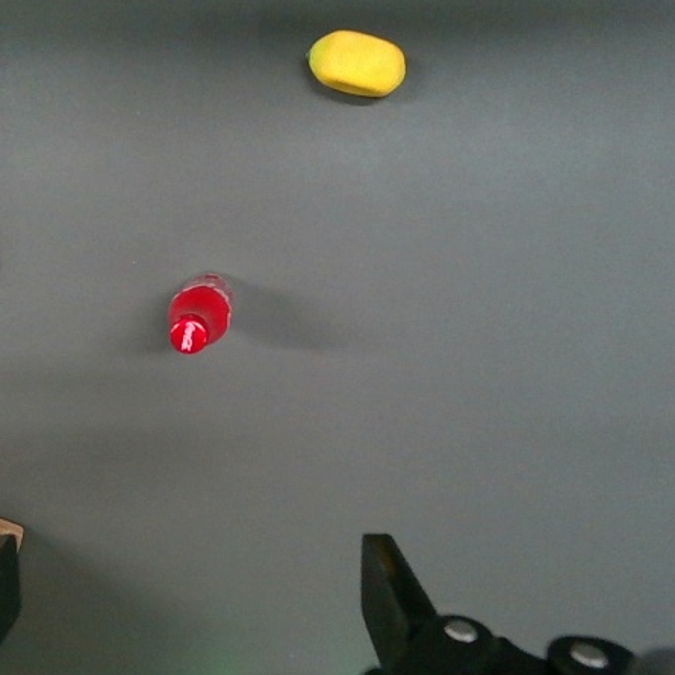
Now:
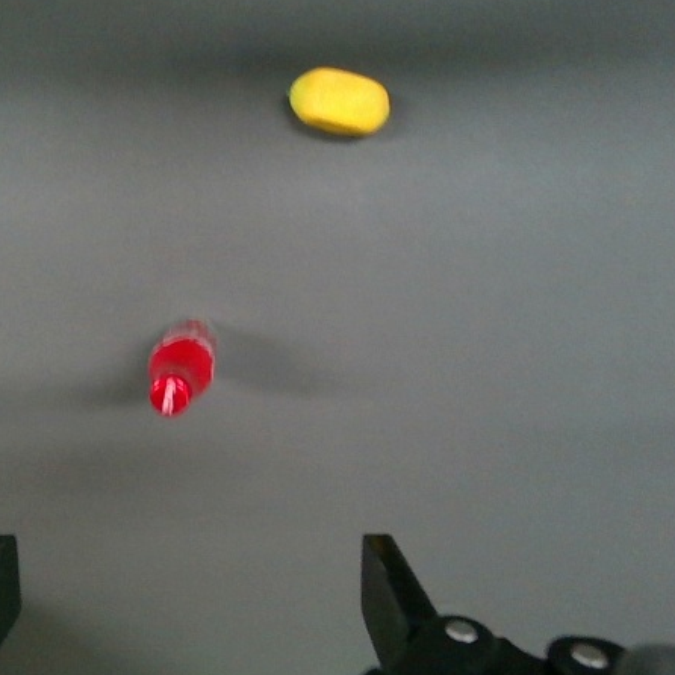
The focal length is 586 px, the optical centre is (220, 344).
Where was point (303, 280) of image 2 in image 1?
[317, 238]
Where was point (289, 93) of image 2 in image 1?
[309, 54]
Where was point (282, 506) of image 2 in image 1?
[291, 455]
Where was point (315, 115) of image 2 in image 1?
[333, 77]
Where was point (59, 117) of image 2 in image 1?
[87, 75]
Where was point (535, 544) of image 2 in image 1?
[532, 498]
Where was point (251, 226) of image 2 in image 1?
[269, 184]
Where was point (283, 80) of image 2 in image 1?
[303, 42]
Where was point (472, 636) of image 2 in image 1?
on the gripper
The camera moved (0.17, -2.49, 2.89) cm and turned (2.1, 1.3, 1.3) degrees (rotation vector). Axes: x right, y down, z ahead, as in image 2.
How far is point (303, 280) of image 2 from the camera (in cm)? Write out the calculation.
Match in image 1: (317, 238)
Lens distortion: small
With the camera's turn undone = (317, 238) rotated by (-2.1, -1.3, -1.3) degrees = (301, 258)
Disparity in y = 258 - 280 = -22 px
Pixels from centre = 258 - 344 = -86 px
Depth = (focal length * move down - pixels from centre * move ahead) / disparity = (586 * (-2.49) - (-86) * 2.89) / (-22) = (-1459.14 - (-248.54)) / (-22) = -1210.6 / (-22) = 55.0 cm
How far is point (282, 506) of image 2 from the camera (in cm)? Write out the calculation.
Match in image 1: (291, 455)
Lens distortion: small
With the camera's turn undone = (291, 455) rotated by (-2.1, -1.3, -1.3) degrees = (281, 476)
Disparity in y = 476 - 506 = -30 px
Pixels from centre = 476 - 344 = 132 px
Depth = (focal length * move down - pixels from centre * move ahead) / disparity = (586 * (-2.49) - 132 * 2.89) / (-30) = (-1459.14 - 381.48) / (-30) = -1840.62 / (-30) = 61.4 cm
